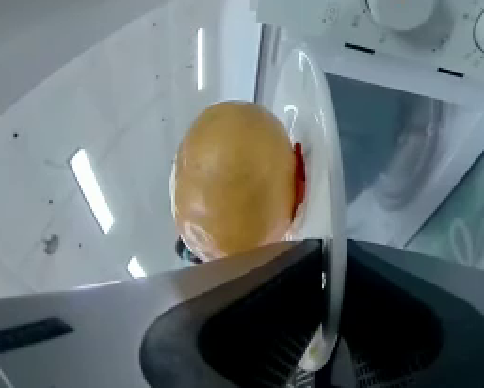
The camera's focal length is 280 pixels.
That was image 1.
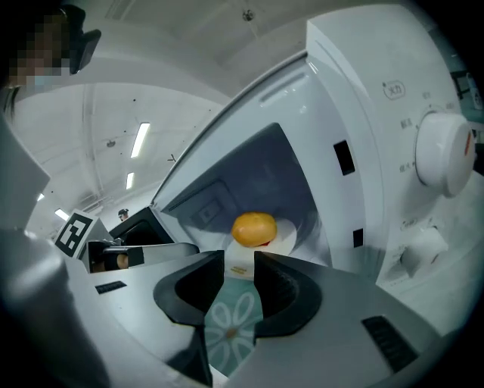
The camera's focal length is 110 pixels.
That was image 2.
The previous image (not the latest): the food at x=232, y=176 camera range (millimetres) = 136
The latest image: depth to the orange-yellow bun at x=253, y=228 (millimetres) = 181
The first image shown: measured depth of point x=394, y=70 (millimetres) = 183
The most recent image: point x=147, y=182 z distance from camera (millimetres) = 4055
